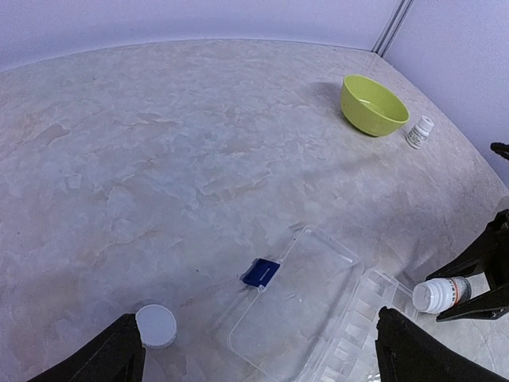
Moving from the small uncapped white bottle located at x=441, y=294 to the loose white cap located at x=156, y=325, does the horizontal pixel coordinate increase?
no

To grab the small uncapped white bottle located at x=441, y=294 from the side while staying clear of the loose white cap located at x=156, y=325, approach from its left or right side, camera's view?
right

